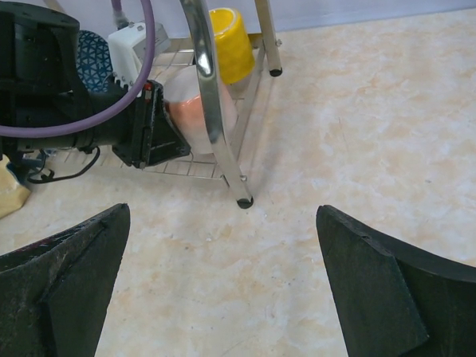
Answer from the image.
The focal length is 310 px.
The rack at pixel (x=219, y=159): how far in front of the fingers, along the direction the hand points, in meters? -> 0.154 meters.
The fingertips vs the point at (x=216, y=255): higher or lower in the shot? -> Higher.
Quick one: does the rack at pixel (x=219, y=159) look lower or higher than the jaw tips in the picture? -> Higher.
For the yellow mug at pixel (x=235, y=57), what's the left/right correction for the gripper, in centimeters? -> Right by 1.2 centimeters.
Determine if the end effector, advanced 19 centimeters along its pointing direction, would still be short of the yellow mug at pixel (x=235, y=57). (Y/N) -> Y.
